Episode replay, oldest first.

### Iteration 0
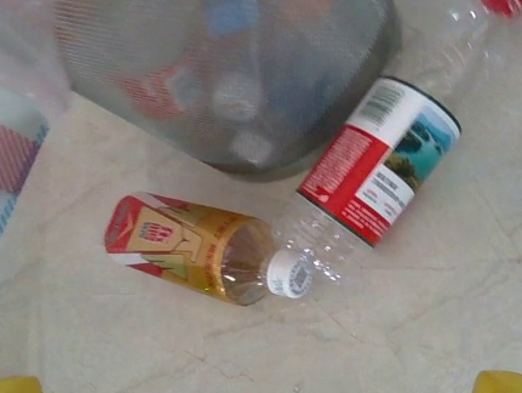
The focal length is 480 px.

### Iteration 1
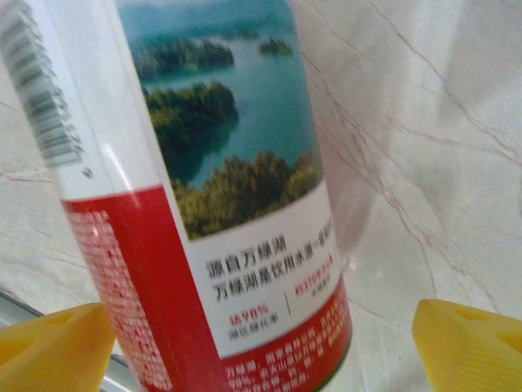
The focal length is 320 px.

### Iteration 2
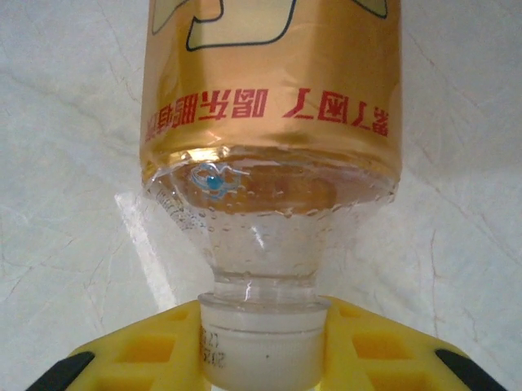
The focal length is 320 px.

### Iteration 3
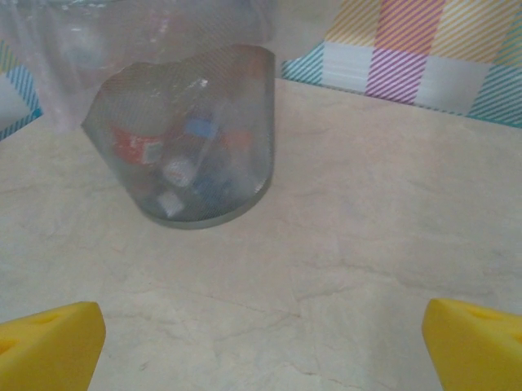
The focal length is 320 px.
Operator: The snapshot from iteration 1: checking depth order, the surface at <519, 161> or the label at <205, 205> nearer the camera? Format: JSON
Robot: {"result": "label at <205, 205>"}
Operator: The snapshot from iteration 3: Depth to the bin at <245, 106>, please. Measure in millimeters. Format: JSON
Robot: {"result_mm": 305}
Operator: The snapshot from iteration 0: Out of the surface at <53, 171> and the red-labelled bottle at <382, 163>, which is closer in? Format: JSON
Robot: {"result": "red-labelled bottle at <382, 163>"}
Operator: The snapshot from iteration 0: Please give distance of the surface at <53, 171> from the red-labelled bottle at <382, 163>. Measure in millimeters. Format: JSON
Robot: {"result_mm": 488}
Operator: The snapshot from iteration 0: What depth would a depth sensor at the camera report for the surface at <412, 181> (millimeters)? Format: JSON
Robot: {"result_mm": 291}
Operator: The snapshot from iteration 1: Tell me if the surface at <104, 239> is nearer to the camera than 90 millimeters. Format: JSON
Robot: {"result": true}
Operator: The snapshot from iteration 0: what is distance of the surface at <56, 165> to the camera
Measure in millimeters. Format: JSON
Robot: {"result_mm": 630}
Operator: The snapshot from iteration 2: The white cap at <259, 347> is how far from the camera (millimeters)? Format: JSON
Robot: {"result_mm": 67}
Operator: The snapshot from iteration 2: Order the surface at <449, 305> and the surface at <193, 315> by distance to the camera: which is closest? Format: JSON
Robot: {"result": "surface at <193, 315>"}
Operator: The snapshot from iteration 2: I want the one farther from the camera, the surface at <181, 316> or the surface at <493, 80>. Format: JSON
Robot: {"result": "surface at <493, 80>"}
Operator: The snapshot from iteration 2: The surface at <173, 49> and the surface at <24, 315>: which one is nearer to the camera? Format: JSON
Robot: {"result": "surface at <173, 49>"}
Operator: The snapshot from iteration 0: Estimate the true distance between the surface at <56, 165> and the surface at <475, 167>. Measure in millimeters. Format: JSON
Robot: {"result_mm": 522}
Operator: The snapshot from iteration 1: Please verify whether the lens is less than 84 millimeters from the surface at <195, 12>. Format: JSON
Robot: {"result": true}
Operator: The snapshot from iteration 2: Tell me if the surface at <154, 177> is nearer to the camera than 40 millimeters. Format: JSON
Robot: {"result": false}
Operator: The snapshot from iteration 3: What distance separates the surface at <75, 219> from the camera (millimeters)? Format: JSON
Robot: {"result_mm": 444}
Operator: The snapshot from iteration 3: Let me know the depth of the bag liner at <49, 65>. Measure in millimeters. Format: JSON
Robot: {"result_mm": 223}
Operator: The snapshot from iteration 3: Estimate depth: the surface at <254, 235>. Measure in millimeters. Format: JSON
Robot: {"result_mm": 400}
